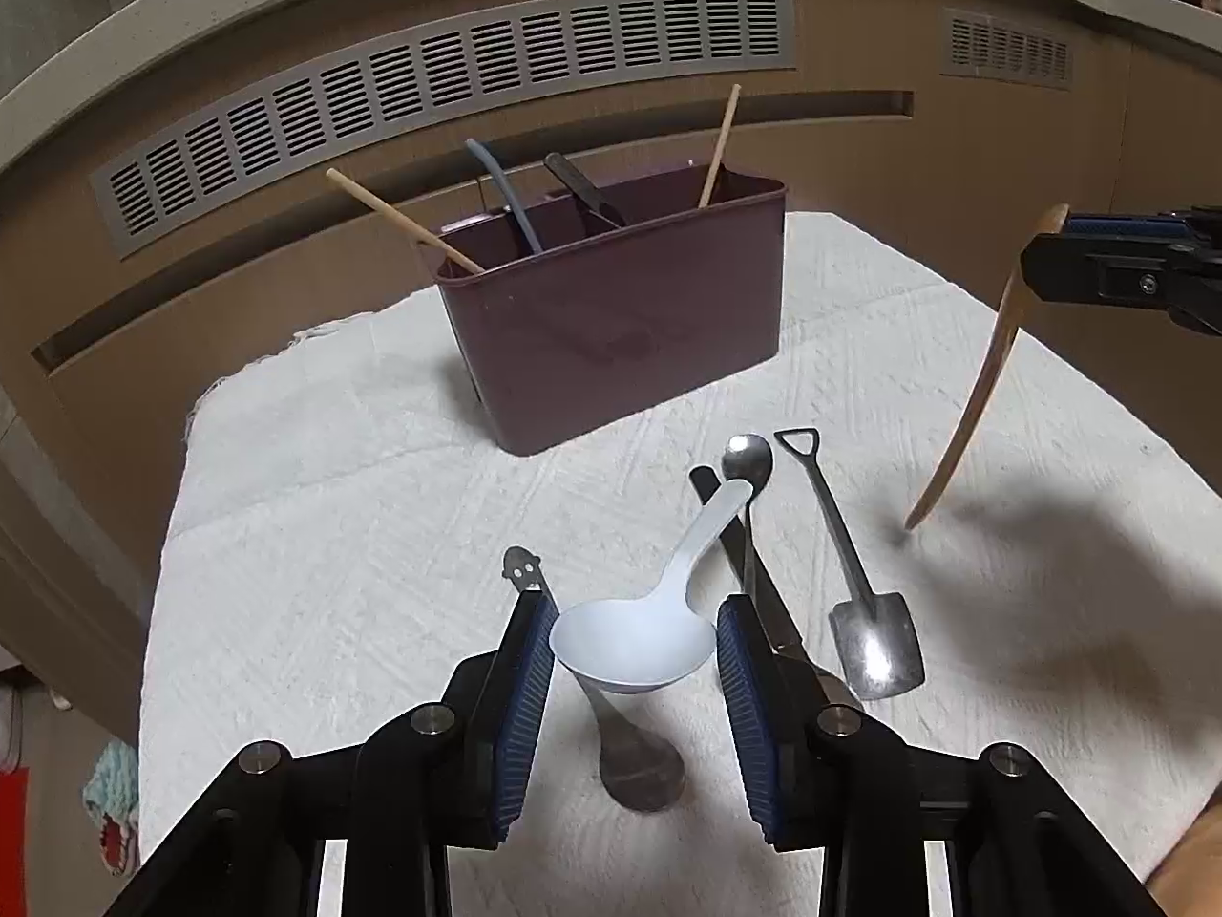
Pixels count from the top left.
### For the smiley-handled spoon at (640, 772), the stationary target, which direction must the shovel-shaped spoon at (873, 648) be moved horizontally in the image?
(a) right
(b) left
b

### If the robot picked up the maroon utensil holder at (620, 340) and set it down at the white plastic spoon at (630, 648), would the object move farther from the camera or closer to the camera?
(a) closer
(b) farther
a

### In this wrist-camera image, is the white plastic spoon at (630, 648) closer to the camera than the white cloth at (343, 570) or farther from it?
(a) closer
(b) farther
a

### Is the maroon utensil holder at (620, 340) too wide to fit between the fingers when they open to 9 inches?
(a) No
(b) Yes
a

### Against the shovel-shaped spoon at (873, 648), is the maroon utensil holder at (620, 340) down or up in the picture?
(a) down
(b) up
b

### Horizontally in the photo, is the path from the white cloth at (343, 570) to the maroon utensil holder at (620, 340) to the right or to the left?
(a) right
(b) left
a

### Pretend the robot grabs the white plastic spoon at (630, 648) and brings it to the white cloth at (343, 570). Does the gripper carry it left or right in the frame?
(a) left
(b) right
a

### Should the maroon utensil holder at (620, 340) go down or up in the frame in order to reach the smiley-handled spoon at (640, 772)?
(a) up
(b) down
b

